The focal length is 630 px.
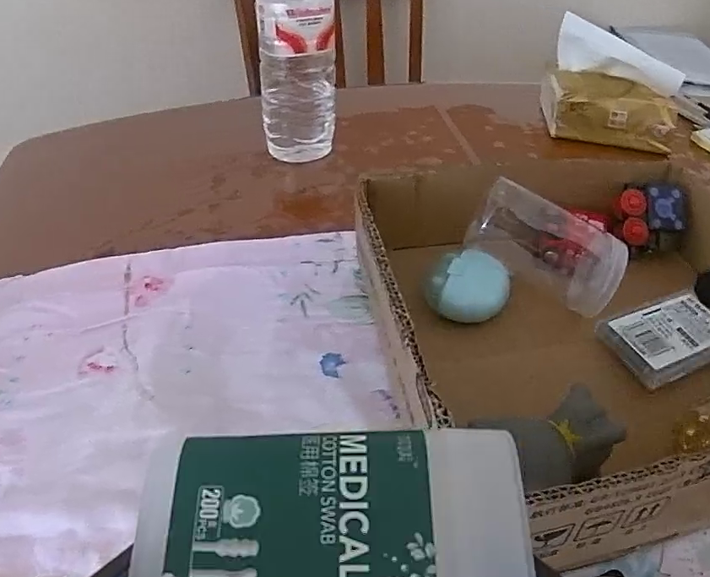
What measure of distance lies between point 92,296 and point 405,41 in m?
1.037

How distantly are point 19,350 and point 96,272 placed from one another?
8.3cm

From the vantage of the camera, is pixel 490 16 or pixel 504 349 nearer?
pixel 504 349

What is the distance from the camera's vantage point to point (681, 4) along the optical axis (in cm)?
132.1

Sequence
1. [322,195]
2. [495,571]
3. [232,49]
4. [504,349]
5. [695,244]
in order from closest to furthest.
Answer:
1. [495,571]
2. [504,349]
3. [695,244]
4. [322,195]
5. [232,49]

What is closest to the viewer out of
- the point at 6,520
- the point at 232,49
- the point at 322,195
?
the point at 6,520

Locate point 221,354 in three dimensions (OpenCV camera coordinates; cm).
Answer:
(-8.0, 3.9, 37.0)

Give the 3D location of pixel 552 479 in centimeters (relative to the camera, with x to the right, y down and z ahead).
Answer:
(8.4, 7.8, 24.6)

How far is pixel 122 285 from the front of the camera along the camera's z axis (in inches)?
16.67

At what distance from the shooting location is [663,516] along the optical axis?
243 millimetres

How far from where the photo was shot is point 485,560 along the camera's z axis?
4.30 inches

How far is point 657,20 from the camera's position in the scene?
1345 millimetres

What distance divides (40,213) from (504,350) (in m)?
0.422

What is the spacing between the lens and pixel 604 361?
34.7 centimetres

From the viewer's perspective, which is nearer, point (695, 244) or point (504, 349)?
point (504, 349)

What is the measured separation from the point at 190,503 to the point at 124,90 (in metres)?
1.331

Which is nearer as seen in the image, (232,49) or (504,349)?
(504,349)

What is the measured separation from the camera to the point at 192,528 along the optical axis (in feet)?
0.372

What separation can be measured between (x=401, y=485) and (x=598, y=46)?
22.13 inches

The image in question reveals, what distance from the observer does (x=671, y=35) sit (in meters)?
1.305

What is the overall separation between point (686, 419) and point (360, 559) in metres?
0.233

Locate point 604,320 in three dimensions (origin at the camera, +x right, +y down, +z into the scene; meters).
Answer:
(0.148, 0.015, 0.353)

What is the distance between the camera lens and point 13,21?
110.8cm
